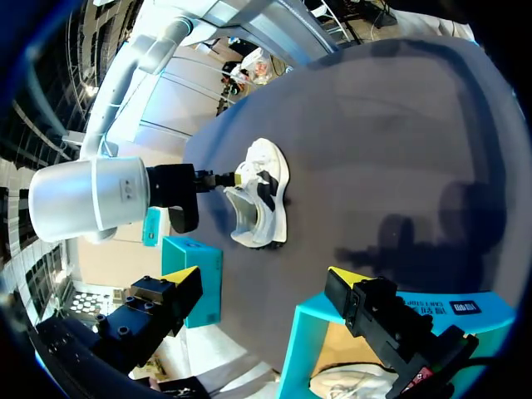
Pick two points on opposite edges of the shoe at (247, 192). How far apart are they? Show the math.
Real size ≈ 13.9 cm
Edges: (224, 192), (282, 194)
Apparent size = √((282 − 224)² + (194 − 192)²) = 58 px
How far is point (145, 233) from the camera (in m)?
1.527
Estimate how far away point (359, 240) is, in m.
0.292
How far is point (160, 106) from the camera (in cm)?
181.2
